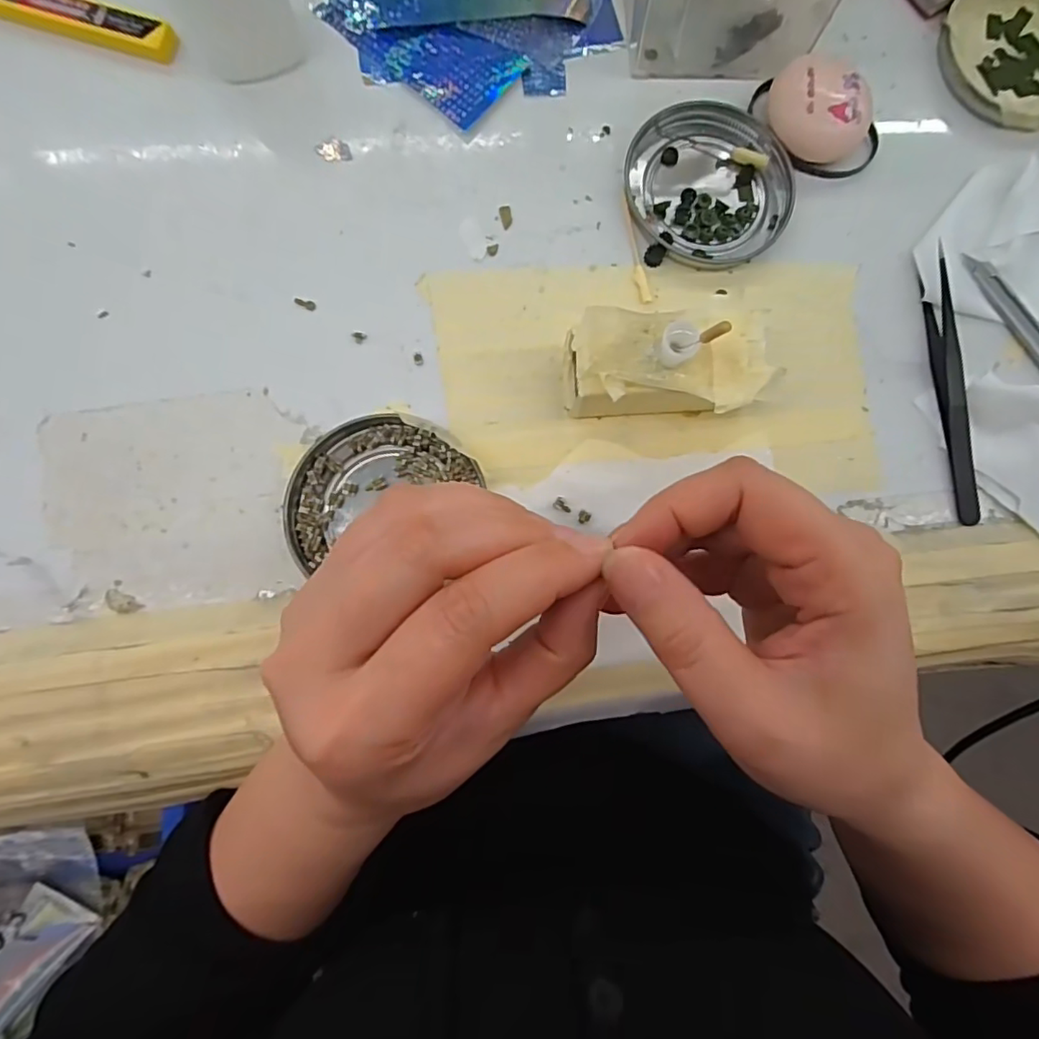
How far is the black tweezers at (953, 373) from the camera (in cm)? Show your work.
Edges: (938, 274), (980, 519)
Physical size across the line of sight ≈ 11.5 cm
Size in pixels = √((980 - 938)² + (519 - 274)²) = 249 px
Focal length ≈ 580 px
Distance from the camera = focal length · physical size / size in pixels = 580 · 11.5 / 249 = 26.8 cm
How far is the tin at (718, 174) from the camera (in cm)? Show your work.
Edges: (623, 181), (794, 181)
Physical size across the line of sight ≈ 8.1 cm
Size in pixels = 794 - 623 = 171 px
Distance from the camera = focal length · physical size / size in pixels = 580 · 8.1 / 171 = 27.5 cm
